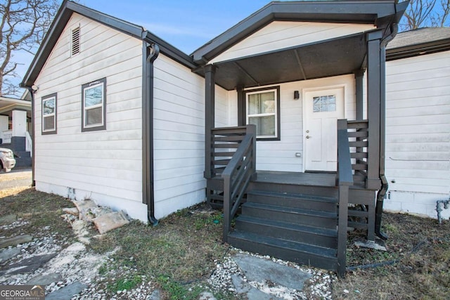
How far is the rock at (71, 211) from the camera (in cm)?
397.9
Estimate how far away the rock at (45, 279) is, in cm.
217.4
